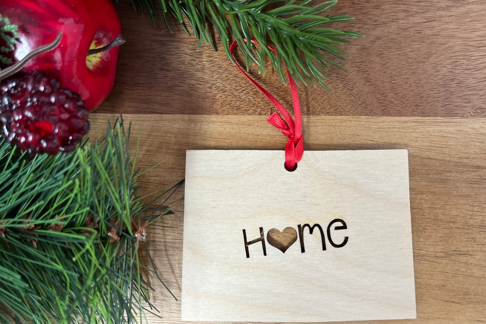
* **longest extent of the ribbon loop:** 5.8 centimeters
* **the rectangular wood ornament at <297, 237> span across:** 9.8 centimeters
